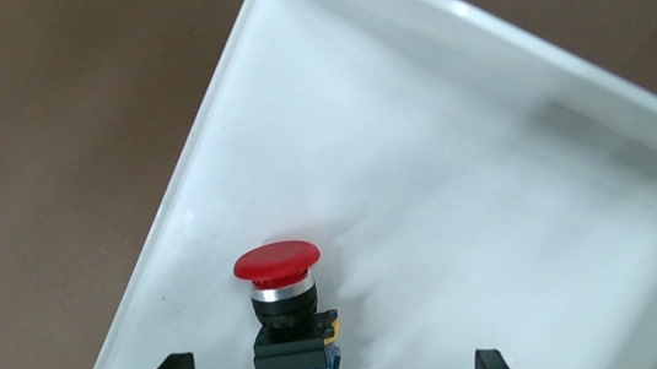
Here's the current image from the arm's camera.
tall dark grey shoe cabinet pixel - not visible
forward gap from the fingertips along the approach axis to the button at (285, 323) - 4.6 centimetres
